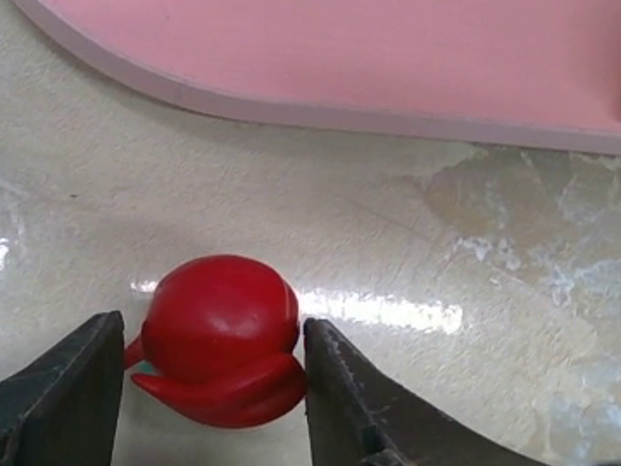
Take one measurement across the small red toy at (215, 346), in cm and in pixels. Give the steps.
Actual size: about 3.4 cm
Opposite edges: (215, 256), (215, 425)
Apparent size = 425 - 256 = 169 px
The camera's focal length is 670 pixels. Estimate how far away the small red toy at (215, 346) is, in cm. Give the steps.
Depth = focal length * actual size / apparent size = 670 * 3.4 / 169 = 13.5 cm
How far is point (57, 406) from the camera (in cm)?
9.5
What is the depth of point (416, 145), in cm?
20.0
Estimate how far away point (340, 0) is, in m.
0.170
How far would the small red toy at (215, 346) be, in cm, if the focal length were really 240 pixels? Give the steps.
Depth = focal length * actual size / apparent size = 240 * 3.4 / 169 = 4.8 cm
